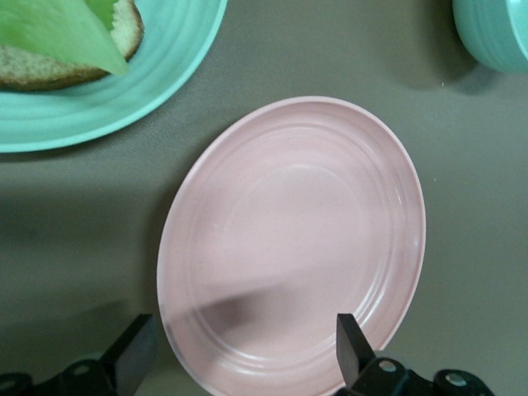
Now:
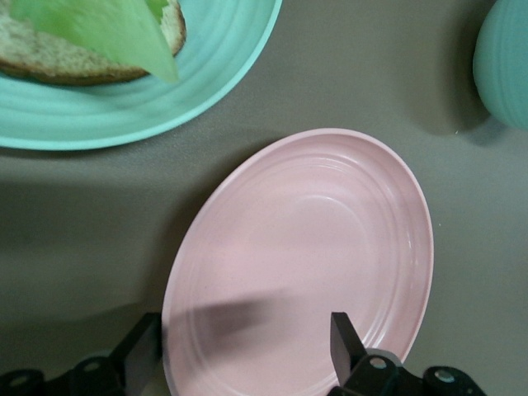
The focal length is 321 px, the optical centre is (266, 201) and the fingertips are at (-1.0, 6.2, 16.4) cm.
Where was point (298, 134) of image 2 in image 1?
[267, 107]
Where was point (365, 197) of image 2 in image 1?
[350, 161]
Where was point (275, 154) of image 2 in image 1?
[247, 129]
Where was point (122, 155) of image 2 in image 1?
[105, 148]
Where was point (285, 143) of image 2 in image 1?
[254, 118]
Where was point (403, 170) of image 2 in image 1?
[383, 131]
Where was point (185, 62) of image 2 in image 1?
[149, 52]
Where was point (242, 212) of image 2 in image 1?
[224, 189]
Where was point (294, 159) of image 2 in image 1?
[269, 132]
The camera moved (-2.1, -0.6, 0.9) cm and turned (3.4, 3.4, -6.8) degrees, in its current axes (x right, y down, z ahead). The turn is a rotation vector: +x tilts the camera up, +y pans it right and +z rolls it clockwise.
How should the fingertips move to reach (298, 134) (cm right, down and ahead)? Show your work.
In image 1: (267, 107)
Lens distortion: small
With the camera's turn undone = (267, 107) rotated by (-3.4, -3.4, 6.8) degrees = (258, 127)
Parallax in x = 258 - 298 = -40 px
Pixels from centre = 258 - 266 = -8 px
Depth = (focal length * move right - pixels from centre * move ahead) / parallax = (321 * (-2.1) - (-8) * 0.9) / (-40) = (-674.1 - (-7.2)) / (-40) = -666.9 / (-40) = 16.7 cm
Right of the camera = (x - centre x) * depth / focal length = (298 - 266) * 16.7 / 321 = 1.7 cm
Down from the camera = (y - centre y) * depth / focal length = (134 - 201) * 16.7 / 321 = -3.5 cm
Offset = (right, down, depth) - fingertips = (1.7, -3.5, 16.7) - (-1.0, 6.2, 16.4) = (2.7, -9.7, 0.3) cm
Between the fingers? no
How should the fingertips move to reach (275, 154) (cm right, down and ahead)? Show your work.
In image 1: (247, 129)
Lens distortion: small
With the camera's turn undone = (247, 129) rotated by (-3.4, -3.4, 6.8) degrees = (236, 146)
Parallax in x = 236 - 275 = -39 px
Pixels from centre = 236 - 266 = -30 px
Depth = (focal length * move right - pixels from centre * move ahead) / parallax = (321 * (-2.1) - (-30) * 0.9) / (-39) = (-674.1 - (-27)) / (-39) = -647.1 / (-39) = 16.6 cm
Right of the camera = (x - centre x) * depth / focal length = (275 - 266) * 16.6 / 321 = 0.5 cm
Down from the camera = (y - centre y) * depth / focal length = (154 - 201) * 16.6 / 321 = -2.4 cm
Offset = (right, down, depth) - fingertips = (0.5, -2.4, 16.6) - (-1.0, 6.2, 16.4) = (1.5, -8.6, 0.2) cm
Between the fingers? no
